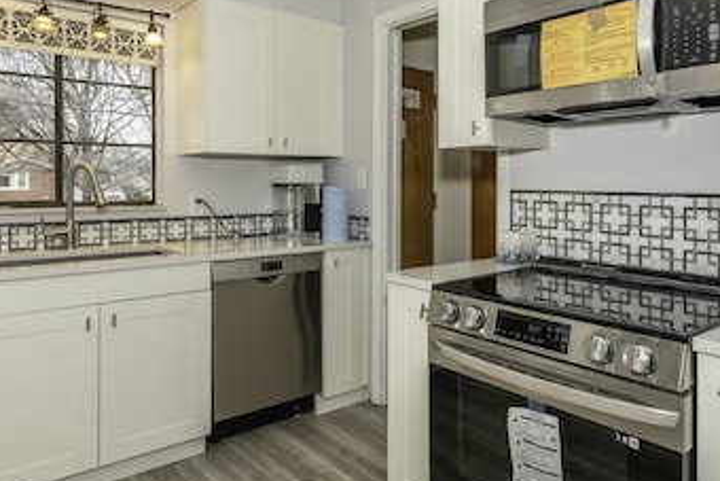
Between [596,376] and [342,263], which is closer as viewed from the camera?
[596,376]

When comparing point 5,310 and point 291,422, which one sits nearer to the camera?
point 5,310

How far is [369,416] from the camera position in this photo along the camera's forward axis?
3.38m

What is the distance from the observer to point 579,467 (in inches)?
60.2

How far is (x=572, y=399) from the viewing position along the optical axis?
151 centimetres

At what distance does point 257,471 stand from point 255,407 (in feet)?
1.33

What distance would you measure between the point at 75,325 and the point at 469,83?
182 centimetres

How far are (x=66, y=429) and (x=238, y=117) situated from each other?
1.71 metres

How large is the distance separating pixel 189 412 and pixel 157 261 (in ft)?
2.38

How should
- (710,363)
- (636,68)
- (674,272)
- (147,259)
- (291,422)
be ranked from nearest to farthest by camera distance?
(710,363)
(636,68)
(674,272)
(147,259)
(291,422)

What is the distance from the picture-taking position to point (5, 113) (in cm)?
290

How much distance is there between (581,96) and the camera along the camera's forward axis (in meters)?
1.82

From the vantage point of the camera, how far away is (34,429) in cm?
235

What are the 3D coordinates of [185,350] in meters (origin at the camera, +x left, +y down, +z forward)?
(0.80, 0.50, 2.77)

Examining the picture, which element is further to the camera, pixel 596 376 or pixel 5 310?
pixel 5 310

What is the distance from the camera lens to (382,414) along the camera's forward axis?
3.42 m

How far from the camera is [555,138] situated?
2.41 metres

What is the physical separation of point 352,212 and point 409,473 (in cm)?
174

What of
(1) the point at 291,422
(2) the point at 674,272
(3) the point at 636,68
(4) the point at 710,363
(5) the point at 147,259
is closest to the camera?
(4) the point at 710,363

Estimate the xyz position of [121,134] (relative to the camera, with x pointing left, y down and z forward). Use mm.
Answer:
(1297, -576, 3263)

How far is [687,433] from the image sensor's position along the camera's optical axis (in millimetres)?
1341

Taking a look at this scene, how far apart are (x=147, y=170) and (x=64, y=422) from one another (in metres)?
1.46

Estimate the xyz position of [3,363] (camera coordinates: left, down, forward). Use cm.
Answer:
(134, 46, 226)
